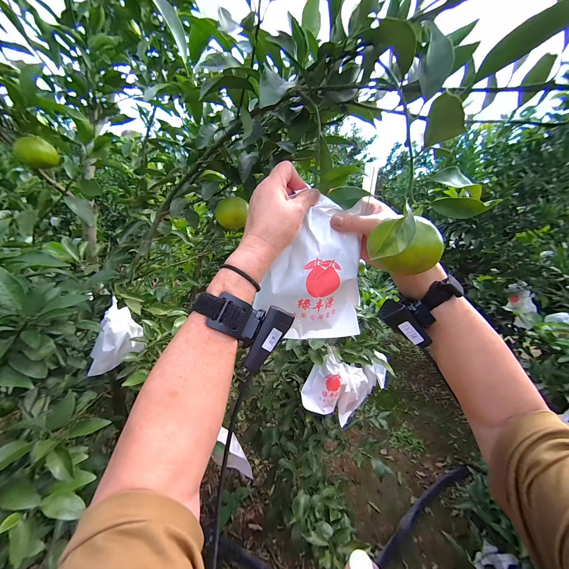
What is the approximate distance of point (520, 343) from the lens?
1622mm

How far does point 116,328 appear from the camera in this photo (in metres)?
0.563

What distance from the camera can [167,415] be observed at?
7.50 inches

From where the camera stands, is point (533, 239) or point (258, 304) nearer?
point (258, 304)

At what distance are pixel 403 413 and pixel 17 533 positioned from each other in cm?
206.5

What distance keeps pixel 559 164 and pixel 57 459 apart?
5.215 feet

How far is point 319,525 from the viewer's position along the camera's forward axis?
26.73 inches

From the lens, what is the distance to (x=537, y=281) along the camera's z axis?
1.066 meters

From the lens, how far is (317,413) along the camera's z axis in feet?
2.073

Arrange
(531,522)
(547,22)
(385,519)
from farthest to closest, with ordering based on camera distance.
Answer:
(385,519)
(531,522)
(547,22)

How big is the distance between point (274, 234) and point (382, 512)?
5.212 feet

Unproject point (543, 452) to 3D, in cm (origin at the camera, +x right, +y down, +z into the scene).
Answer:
(24.1, 15.7, 22.6)

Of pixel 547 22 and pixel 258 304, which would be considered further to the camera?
pixel 258 304

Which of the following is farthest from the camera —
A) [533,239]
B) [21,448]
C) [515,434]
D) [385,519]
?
[385,519]

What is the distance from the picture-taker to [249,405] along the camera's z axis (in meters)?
1.061

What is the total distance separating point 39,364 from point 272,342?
1.261 ft

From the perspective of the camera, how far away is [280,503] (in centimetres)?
90.0

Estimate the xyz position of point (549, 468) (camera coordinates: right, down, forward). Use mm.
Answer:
(235, 164, 216)

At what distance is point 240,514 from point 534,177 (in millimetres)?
1955

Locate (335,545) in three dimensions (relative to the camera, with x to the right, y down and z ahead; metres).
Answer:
(0.135, 0.689, 0.642)

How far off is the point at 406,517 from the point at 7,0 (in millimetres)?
2238

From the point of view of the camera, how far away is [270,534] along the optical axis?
1108 mm

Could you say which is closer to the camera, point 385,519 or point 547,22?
point 547,22
